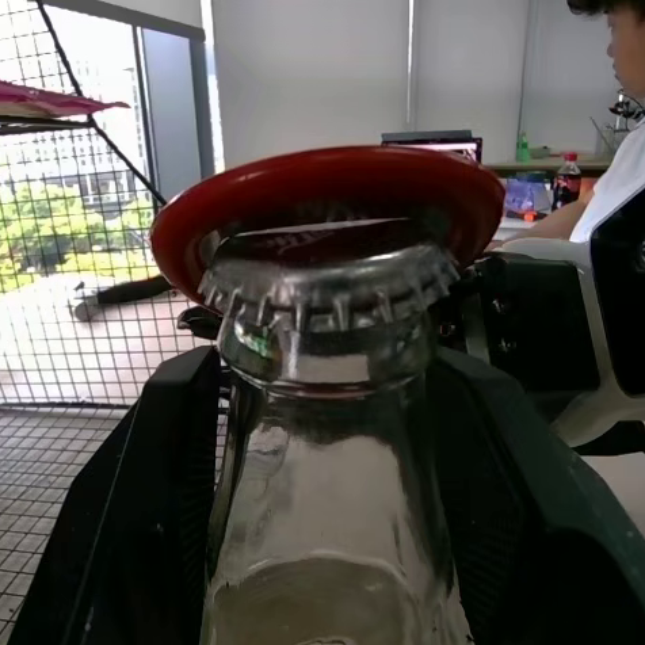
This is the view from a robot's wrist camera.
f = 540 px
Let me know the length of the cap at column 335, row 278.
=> Maybe 3.8 centimeters.
